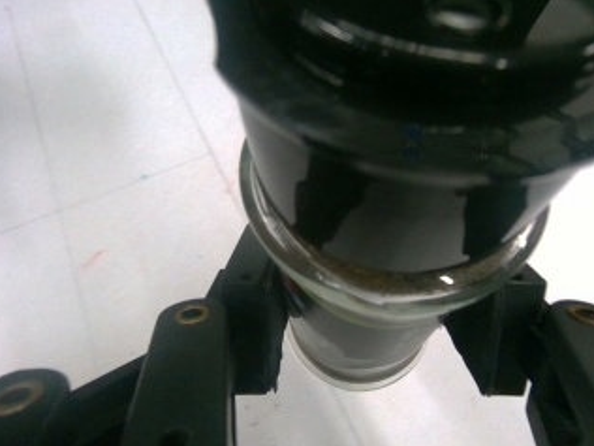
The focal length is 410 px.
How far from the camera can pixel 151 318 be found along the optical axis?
0.207 m

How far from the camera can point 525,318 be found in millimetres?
73

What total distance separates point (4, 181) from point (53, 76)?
0.092 meters

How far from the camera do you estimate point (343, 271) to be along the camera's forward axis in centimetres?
6.2

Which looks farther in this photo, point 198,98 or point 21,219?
point 198,98

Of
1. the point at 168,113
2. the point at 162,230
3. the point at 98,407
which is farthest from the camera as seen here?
the point at 168,113

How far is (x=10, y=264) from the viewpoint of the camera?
0.226 m

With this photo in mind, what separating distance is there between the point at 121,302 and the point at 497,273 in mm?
194

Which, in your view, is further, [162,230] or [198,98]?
[198,98]

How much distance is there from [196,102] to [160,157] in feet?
0.163

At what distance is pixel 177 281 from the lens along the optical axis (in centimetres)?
21.7

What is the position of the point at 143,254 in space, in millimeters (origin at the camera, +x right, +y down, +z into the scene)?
(-82, 17, 225)

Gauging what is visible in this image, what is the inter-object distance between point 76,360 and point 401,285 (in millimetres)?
190

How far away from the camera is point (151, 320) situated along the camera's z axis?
206 mm

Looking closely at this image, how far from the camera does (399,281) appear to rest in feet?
0.199

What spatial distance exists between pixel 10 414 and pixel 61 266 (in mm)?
189

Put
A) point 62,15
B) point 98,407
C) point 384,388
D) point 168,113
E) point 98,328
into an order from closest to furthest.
point 98,407
point 384,388
point 98,328
point 168,113
point 62,15

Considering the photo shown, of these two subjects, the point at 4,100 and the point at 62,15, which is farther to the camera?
the point at 62,15

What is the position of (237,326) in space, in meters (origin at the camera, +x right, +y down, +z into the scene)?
(-0.011, 0.019, 0.078)

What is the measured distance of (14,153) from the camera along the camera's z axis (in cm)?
26.6

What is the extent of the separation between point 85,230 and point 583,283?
0.269 metres

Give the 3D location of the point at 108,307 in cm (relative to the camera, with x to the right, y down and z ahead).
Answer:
(-9.4, 4.2, 21.1)

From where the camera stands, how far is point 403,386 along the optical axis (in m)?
0.182
